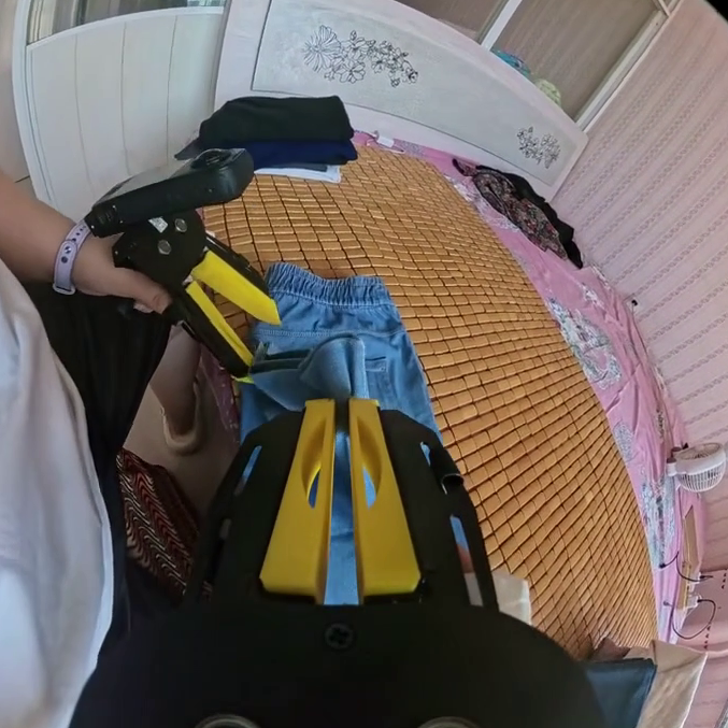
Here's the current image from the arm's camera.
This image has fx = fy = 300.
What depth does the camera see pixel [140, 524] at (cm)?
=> 29.0 cm.
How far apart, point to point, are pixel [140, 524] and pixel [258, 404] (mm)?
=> 237 mm.
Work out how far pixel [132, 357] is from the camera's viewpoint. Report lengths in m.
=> 0.286 m.
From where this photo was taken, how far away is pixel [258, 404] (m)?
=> 0.345 m.
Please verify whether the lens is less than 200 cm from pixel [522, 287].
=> Yes.
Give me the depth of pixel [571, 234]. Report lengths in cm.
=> 135.0 cm.
